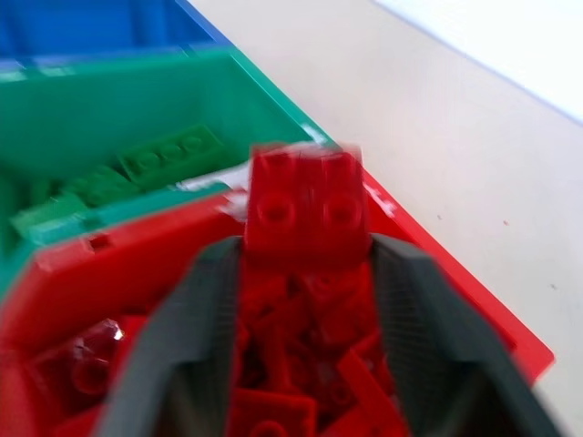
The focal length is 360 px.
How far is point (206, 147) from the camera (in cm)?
24.5
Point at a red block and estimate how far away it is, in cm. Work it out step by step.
Location: (307, 214)
Edge pixels: (248, 207), (365, 203)
Size in the image = √((365 - 248)² + (207 - 203)²) = 117 px
True size ≈ 3.1 cm
Depth = focal length × true size / size in the image = 360 × 3.1 / 117 = 9.5 cm
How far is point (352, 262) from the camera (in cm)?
9.3
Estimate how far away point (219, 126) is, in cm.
24.8
